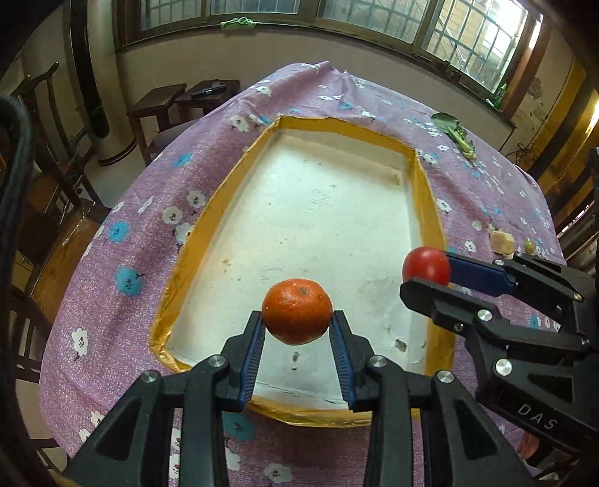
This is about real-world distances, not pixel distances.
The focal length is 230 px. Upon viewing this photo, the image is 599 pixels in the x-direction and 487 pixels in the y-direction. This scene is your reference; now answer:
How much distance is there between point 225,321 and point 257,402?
6.7 centimetres

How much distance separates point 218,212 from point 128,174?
1.56 metres

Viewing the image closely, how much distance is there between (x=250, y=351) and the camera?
0.09 meters

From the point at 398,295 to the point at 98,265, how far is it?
0.28m

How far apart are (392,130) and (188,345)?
39.9 cm

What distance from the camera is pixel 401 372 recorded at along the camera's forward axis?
0.228 ft

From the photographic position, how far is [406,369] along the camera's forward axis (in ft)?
0.51

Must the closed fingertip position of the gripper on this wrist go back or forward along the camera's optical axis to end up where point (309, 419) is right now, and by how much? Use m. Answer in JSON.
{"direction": "back", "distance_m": 0.031}

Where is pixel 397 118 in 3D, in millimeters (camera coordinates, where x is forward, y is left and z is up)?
(397, -219, 302)

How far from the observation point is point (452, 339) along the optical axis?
123mm

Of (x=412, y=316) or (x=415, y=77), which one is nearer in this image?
(x=412, y=316)

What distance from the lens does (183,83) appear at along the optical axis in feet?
3.28

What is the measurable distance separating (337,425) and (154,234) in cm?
19.0

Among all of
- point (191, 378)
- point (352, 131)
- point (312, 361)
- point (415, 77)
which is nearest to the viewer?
point (191, 378)

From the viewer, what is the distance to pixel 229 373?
74 millimetres

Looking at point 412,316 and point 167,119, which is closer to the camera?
point 412,316

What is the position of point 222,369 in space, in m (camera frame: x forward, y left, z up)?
(0.073, 0.026, -0.040)

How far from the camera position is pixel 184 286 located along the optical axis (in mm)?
145

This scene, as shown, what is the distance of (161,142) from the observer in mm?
679

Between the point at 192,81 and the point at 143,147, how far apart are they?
53.9 centimetres

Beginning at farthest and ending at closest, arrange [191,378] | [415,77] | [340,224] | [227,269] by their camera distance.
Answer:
1. [415,77]
2. [340,224]
3. [227,269]
4. [191,378]

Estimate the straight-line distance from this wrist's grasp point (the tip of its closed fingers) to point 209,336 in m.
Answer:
0.07

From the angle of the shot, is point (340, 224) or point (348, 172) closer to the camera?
point (340, 224)

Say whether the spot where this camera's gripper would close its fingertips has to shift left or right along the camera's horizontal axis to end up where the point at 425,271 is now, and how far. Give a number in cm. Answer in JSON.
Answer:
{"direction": "right", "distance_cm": 6.9}

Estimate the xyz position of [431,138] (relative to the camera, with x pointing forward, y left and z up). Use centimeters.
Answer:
(38.3, -29.1, 25.9)

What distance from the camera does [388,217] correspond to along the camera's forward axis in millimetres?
234

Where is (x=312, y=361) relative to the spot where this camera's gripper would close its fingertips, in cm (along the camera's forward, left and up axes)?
(2.2, -1.2, -3.9)
